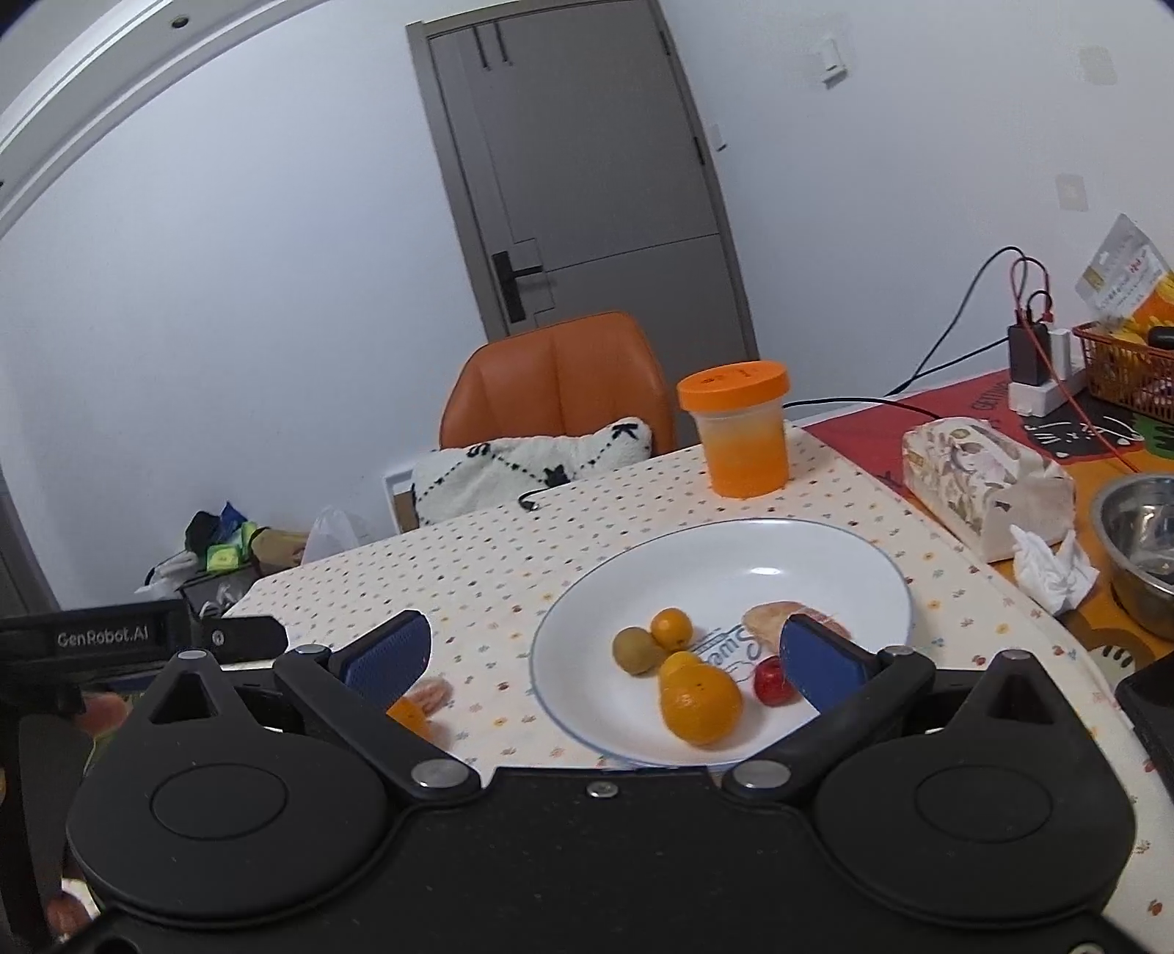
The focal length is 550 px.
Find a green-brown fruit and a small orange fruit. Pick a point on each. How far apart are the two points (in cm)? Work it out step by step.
Green-brown fruit: pixel (635, 651), depth ≈ 28.9 cm
Small orange fruit: pixel (672, 629), depth ≈ 29.9 cm
Gap across the image ≈ 2.3 cm
Depth gap = 29.9 - 28.9 = 1.0 cm
Total distance = √(gap across the image² + depth gap²) = √(2.3² + 1.0²) = 2.5 cm
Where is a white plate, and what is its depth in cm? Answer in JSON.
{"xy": [829, 565], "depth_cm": 30.8}
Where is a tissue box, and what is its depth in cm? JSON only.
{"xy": [984, 483], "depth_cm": 28.3}
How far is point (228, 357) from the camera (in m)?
1.566
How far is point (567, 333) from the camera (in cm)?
105.6
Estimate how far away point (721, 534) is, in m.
0.361
